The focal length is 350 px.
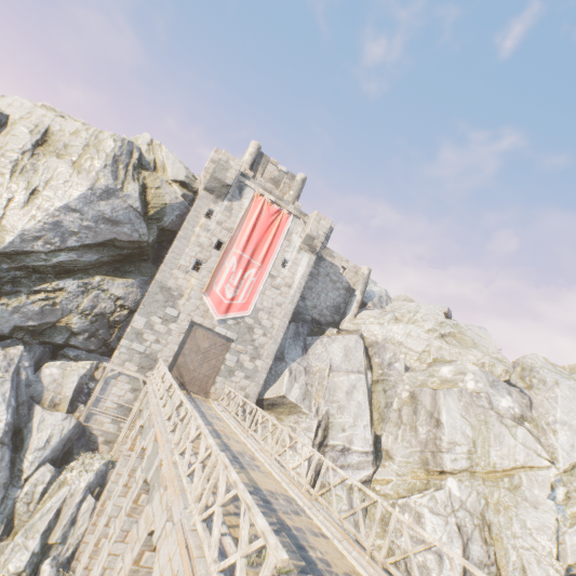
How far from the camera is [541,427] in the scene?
66.3ft

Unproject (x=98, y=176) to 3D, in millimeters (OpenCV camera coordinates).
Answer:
(-10826, -6369, 20198)

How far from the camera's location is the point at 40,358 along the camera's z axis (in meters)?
19.2

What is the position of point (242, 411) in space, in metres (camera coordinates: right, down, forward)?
(-2.91, 7.99, 22.30)

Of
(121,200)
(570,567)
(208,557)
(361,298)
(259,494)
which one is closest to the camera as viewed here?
(208,557)

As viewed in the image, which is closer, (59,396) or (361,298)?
(59,396)

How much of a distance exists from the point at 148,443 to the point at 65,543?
7407mm

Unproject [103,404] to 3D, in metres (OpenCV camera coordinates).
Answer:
(-10.16, 6.45, 19.17)

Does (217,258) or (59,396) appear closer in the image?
(59,396)

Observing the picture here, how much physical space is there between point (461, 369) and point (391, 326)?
609cm

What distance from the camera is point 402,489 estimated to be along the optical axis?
20194mm

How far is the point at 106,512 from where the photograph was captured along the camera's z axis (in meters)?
13.9

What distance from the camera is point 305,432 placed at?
2235 cm

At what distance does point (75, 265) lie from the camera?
19.7 meters

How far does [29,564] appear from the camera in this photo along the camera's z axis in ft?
46.3

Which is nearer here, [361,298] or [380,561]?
[380,561]

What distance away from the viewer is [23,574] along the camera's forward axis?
13.9 m

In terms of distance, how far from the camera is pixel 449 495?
1852 centimetres

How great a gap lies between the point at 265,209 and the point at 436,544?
20.5 metres

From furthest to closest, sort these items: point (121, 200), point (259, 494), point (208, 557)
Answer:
point (121, 200)
point (259, 494)
point (208, 557)

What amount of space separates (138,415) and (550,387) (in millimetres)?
25522

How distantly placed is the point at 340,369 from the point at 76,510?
17.1 m

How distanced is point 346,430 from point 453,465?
21.4 ft
